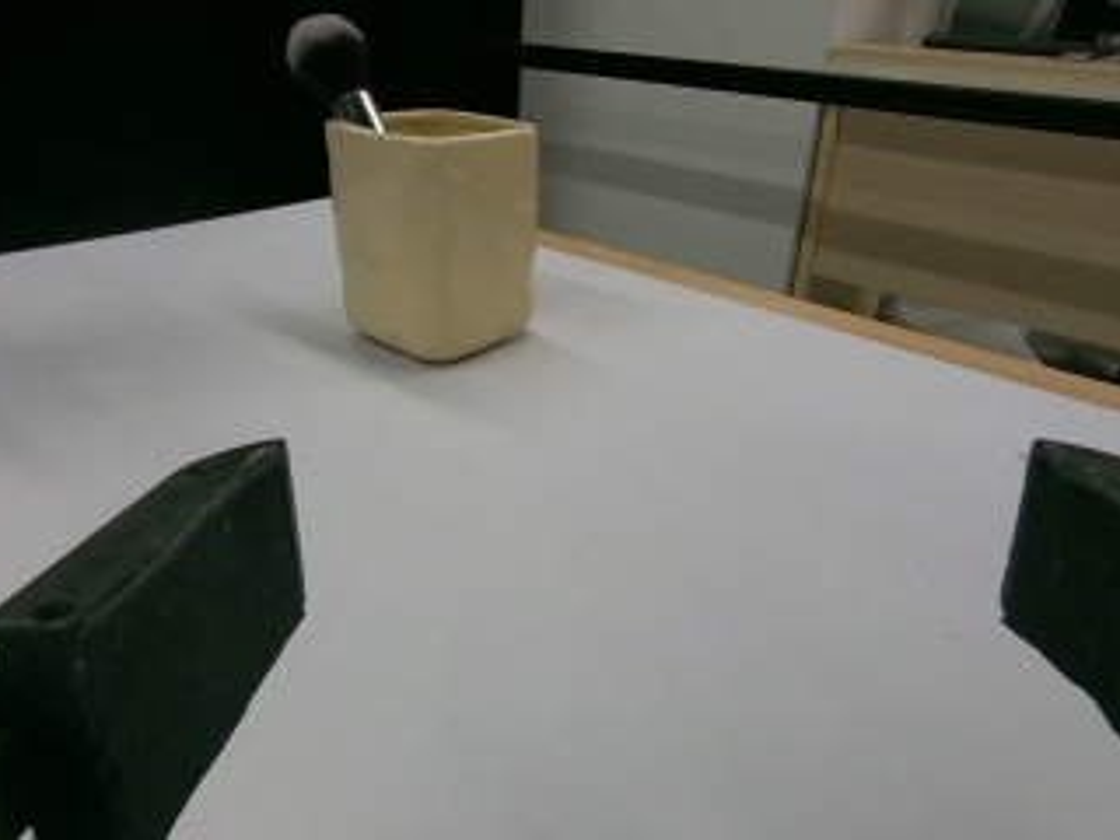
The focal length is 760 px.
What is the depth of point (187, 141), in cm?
101.9
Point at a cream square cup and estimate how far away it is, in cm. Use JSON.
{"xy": [432, 180], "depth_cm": 33.7}
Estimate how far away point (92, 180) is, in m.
0.941
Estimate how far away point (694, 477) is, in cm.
30.7
